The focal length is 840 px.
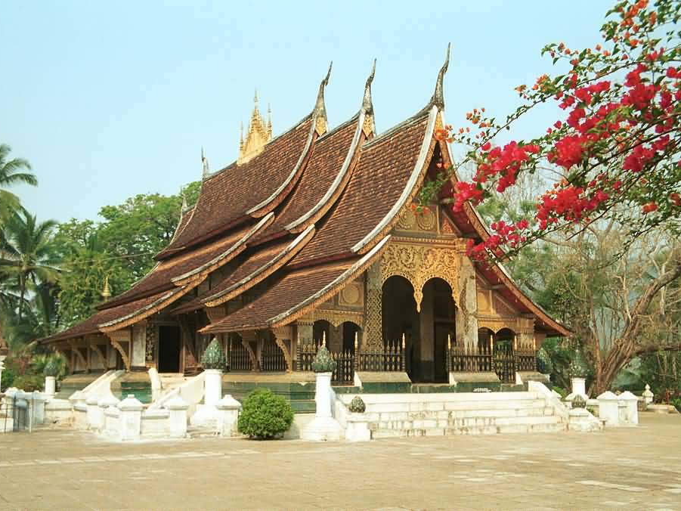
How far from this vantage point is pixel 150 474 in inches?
352

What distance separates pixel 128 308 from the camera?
21.2 m

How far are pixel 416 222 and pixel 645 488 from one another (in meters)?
9.18

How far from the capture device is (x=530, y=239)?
5.92 metres

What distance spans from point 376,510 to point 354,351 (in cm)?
882

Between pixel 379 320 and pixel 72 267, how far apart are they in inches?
967

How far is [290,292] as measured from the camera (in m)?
15.8

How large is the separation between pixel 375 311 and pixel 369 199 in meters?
2.56

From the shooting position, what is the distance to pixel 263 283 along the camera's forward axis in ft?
56.7

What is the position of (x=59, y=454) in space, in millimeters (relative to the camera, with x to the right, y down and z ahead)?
(-3762, 2665, 11254)

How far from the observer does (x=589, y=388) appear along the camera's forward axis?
2847 centimetres

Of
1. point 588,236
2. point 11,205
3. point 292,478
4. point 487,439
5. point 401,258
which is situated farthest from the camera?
point 11,205

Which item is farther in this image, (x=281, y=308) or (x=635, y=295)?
(x=635, y=295)

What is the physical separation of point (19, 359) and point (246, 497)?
3271 centimetres

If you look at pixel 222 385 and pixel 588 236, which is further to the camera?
pixel 588 236

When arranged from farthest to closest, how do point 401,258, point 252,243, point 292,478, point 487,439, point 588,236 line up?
point 588,236 → point 252,243 → point 401,258 → point 487,439 → point 292,478

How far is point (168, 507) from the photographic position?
6844mm

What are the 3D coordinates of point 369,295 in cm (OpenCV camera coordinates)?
(55, 74, 1561)

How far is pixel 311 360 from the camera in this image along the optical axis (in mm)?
14819

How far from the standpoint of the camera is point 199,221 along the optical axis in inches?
991

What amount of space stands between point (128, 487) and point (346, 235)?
8.88 m

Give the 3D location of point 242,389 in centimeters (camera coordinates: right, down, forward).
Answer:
(-189, 258, 1615)

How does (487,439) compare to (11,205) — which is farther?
(11,205)
